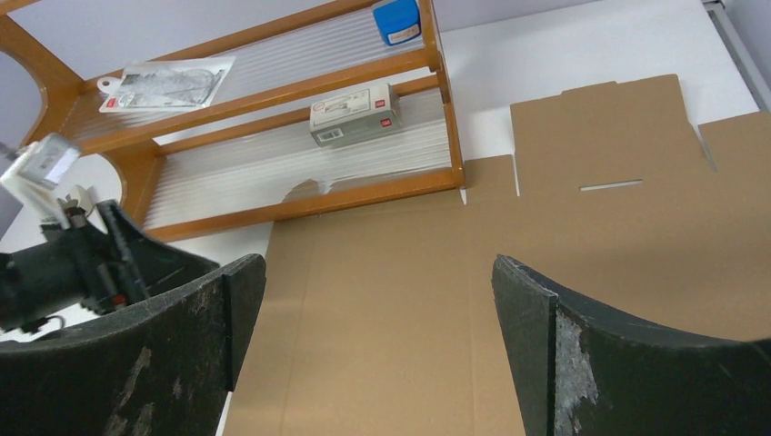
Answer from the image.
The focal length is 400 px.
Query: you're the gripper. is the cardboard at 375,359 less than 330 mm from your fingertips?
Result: yep
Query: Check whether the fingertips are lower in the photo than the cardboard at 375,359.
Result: nope
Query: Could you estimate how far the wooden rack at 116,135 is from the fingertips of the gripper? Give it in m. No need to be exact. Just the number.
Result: 0.43
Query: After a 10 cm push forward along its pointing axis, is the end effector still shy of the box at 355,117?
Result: yep
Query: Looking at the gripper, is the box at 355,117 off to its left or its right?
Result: left
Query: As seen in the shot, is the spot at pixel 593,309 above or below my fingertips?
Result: below
